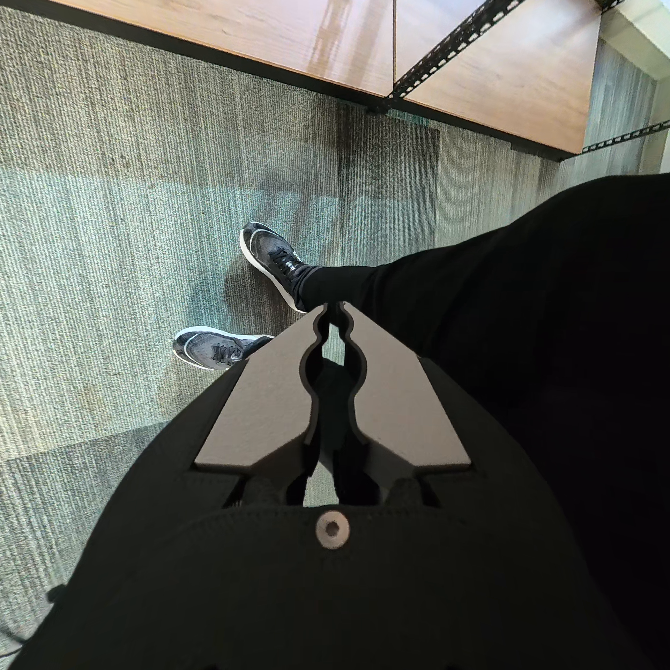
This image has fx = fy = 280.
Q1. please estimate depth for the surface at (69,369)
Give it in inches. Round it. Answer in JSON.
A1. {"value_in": 27}

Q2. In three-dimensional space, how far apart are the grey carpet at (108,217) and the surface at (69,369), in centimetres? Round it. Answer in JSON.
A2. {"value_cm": 38}

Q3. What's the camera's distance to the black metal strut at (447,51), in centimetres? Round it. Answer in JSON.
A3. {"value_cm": 69}

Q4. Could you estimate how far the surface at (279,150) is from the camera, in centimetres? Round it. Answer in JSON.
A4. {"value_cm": 82}

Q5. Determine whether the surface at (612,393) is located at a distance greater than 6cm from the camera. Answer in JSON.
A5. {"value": true}

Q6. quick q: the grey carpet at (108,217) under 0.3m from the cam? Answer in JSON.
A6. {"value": false}

